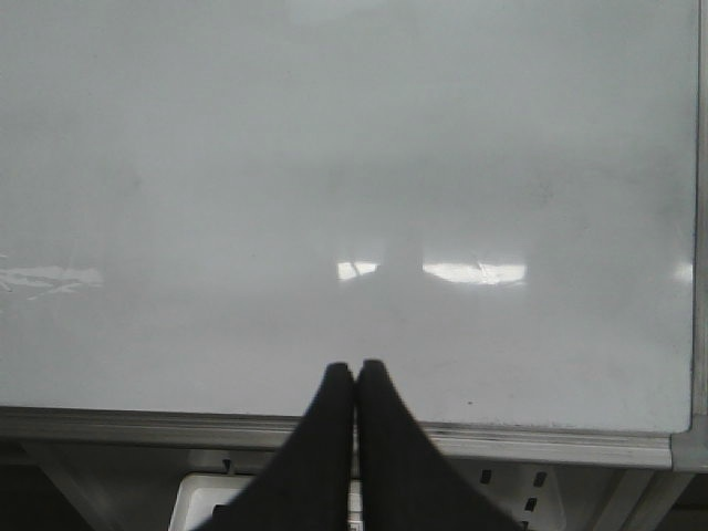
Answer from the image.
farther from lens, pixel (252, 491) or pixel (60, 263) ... Pixel (60, 263)
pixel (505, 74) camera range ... 28.8 centimeters
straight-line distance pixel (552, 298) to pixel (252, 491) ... 25.3 centimeters
